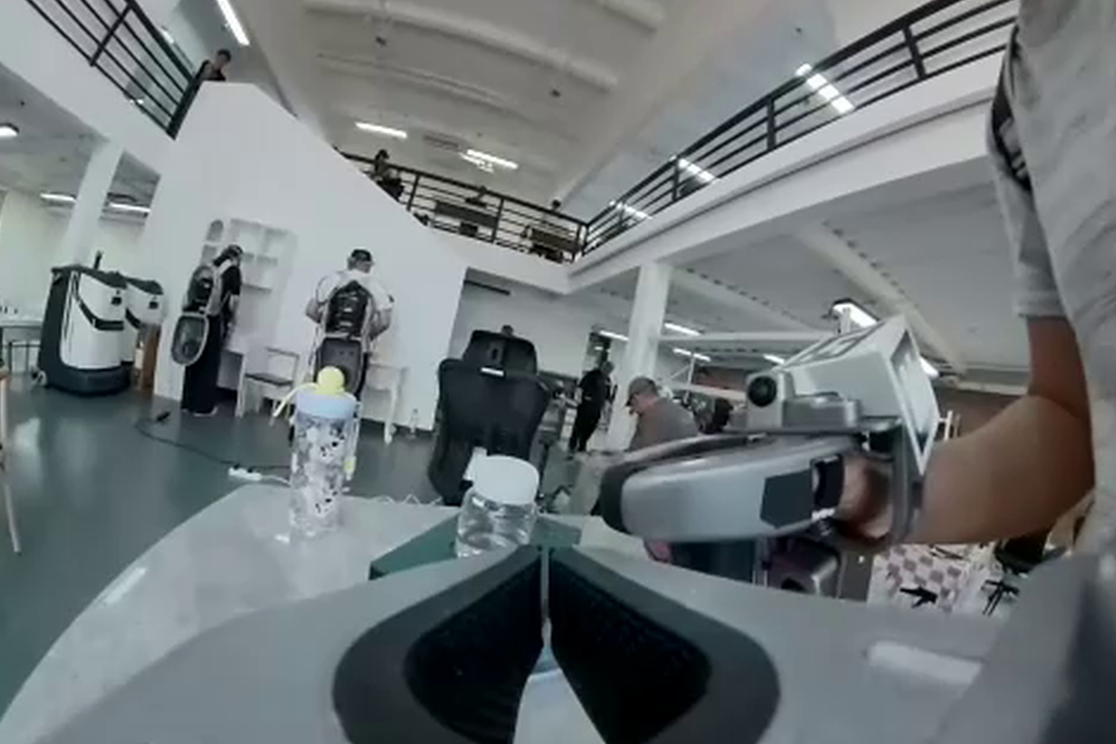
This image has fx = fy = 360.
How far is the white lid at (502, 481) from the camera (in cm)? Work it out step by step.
Physical size ≈ 6.2 cm
Opposite edges: (473, 481), (537, 481)
Size in pixels = 537 - 473 = 64 px
Depth = focal length * physical size / size in pixels = 360 * 6.2 / 64 = 34.9 cm
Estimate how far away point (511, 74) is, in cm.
480.4
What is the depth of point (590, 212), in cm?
628.7
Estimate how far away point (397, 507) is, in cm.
61.4
